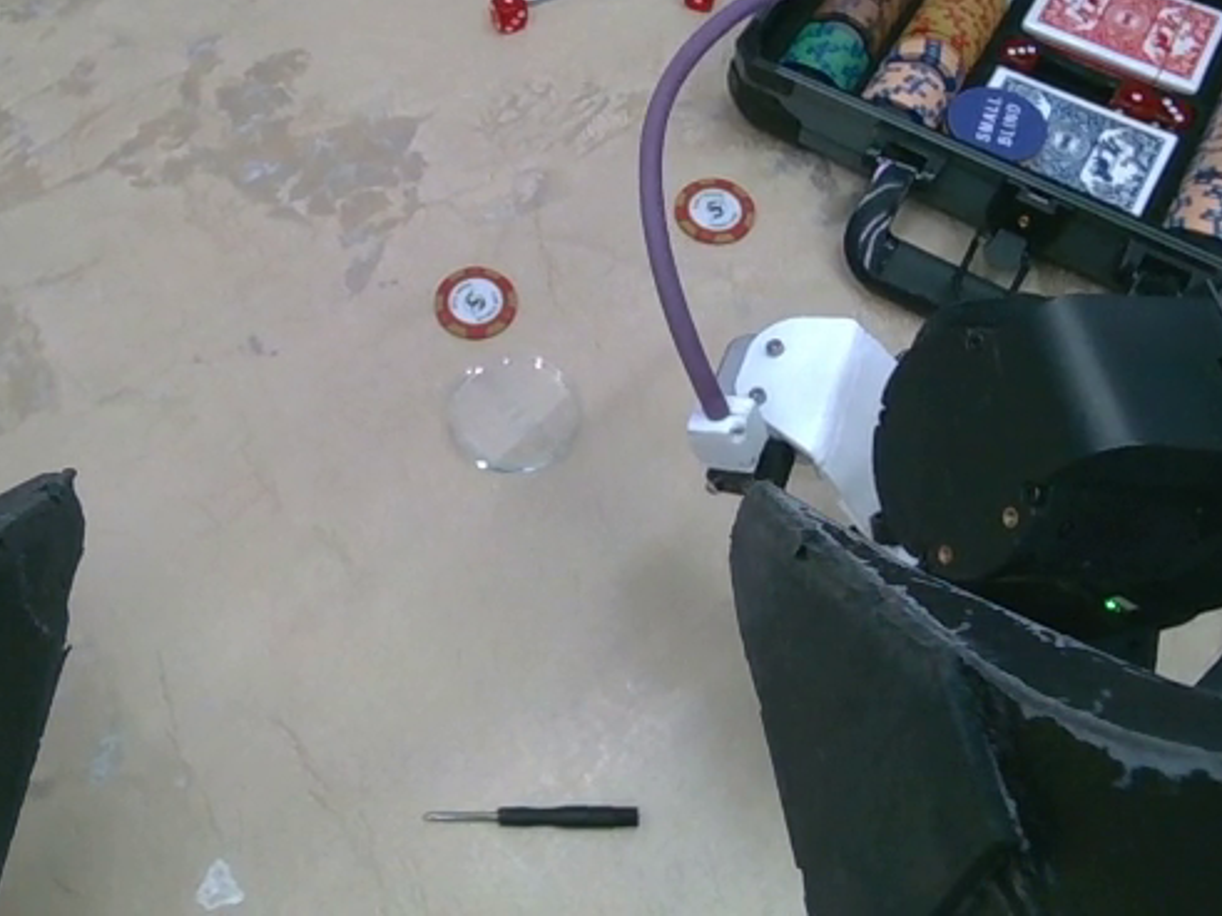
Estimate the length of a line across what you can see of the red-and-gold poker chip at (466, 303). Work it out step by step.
Real span ≈ 3.9 cm
Edges: (436, 303), (516, 303)
Apparent span = 516 − 436 = 80 px
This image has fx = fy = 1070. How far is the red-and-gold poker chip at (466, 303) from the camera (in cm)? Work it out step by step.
Distance from the camera = focal length × real span / apparent span = 1070 × 3.9 / 80 = 52.2 cm
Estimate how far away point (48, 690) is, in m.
0.13
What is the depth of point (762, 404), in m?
0.33
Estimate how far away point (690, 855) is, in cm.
39.5
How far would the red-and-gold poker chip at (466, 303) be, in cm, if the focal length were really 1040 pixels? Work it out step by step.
Distance from the camera = focal length × real span / apparent span = 1040 × 3.9 / 80 = 50.7 cm
